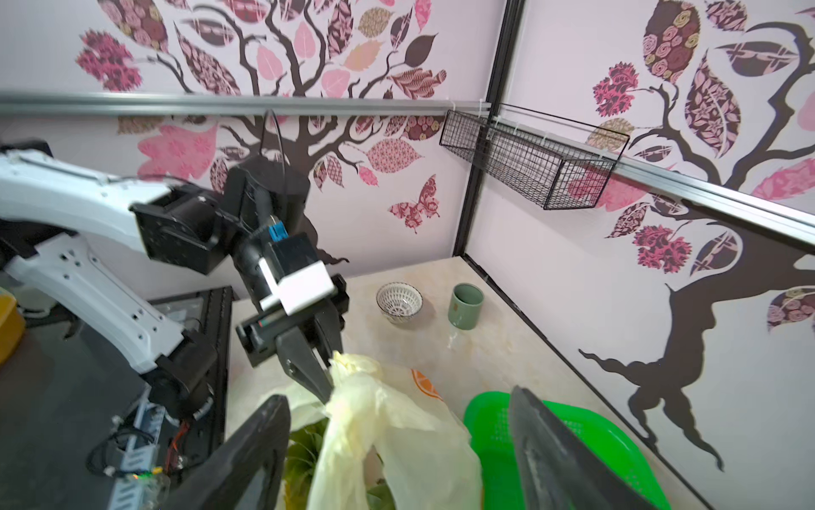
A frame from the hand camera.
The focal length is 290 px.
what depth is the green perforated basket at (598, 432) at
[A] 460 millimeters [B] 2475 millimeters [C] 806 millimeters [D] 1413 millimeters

A

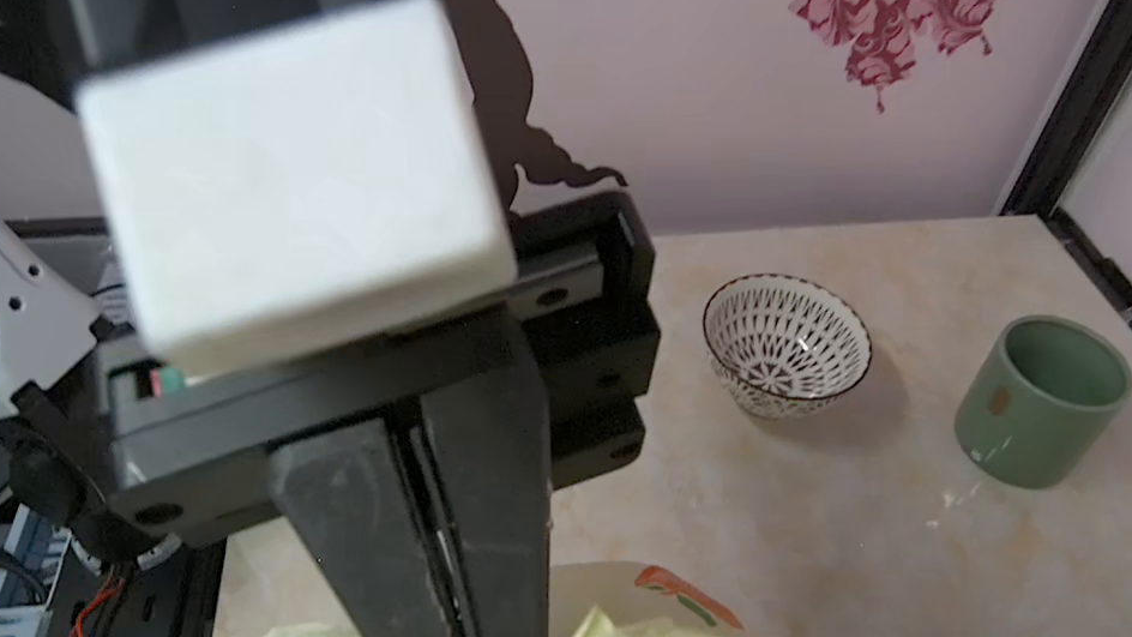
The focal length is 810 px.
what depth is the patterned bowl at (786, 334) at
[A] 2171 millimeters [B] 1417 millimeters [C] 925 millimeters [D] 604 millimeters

D

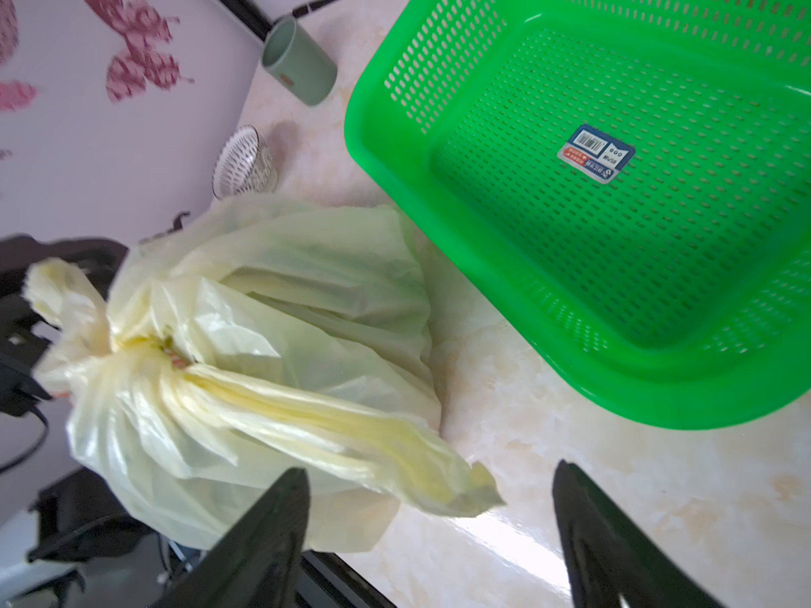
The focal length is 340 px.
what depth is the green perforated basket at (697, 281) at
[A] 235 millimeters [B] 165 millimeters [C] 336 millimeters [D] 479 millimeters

A

